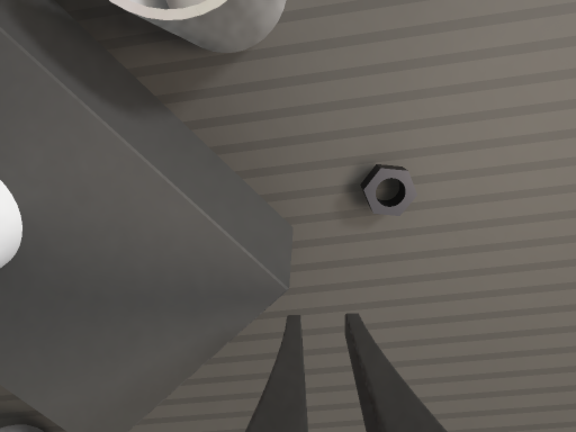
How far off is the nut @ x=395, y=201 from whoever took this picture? I'd say 21.5 centimetres.
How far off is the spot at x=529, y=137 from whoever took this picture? I'd say 20.9 centimetres.
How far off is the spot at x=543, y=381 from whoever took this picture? I'd say 25.7 centimetres.
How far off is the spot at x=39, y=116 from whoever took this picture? I'd say 13.7 centimetres.
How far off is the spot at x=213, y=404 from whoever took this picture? I'd say 27.2 centimetres.
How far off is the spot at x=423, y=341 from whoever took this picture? I'd say 25.0 centimetres.
